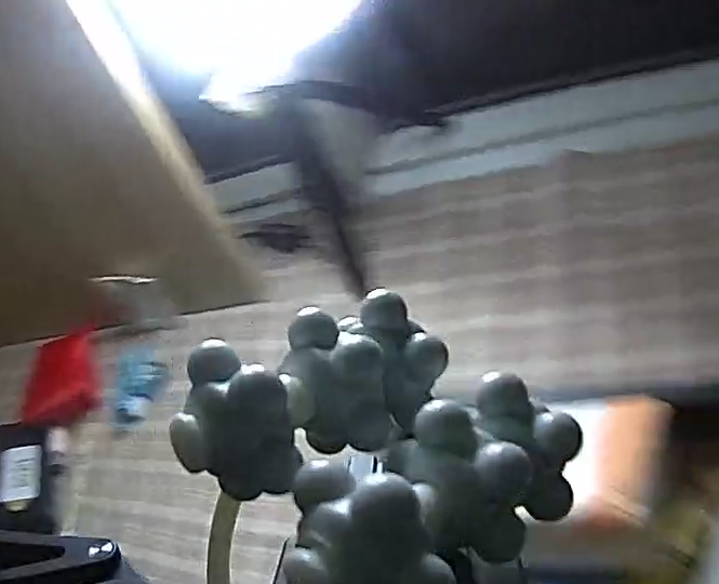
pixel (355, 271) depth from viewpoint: 545 millimetres
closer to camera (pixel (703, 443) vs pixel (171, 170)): pixel (703, 443)
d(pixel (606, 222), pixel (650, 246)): 43 millimetres
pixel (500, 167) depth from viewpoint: 569 millimetres
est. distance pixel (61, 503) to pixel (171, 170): 339 millimetres
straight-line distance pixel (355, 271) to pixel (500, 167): 158 millimetres
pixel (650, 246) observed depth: 442 millimetres
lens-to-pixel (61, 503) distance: 588 millimetres
